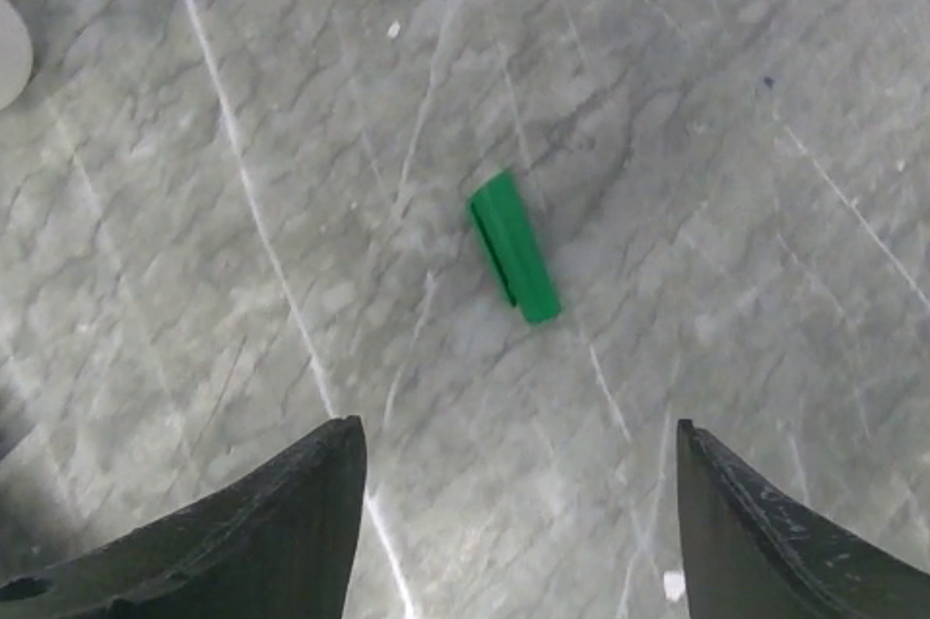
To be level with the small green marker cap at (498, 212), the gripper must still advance 9.0 centimeters.
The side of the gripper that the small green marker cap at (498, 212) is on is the left.
